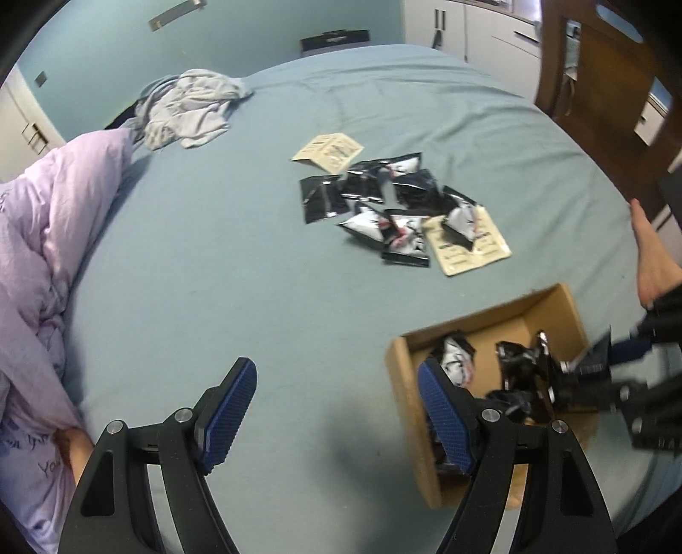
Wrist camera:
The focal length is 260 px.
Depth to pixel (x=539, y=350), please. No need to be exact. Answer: 20 cm
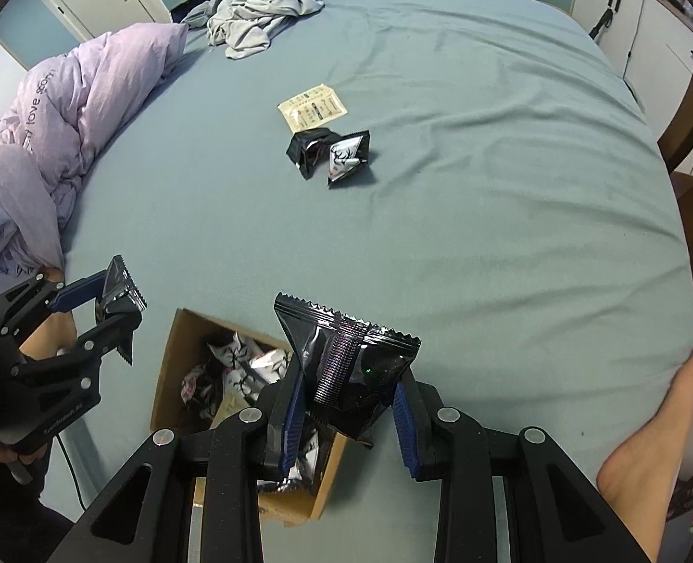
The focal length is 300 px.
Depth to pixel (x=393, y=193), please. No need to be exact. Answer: 30 cm
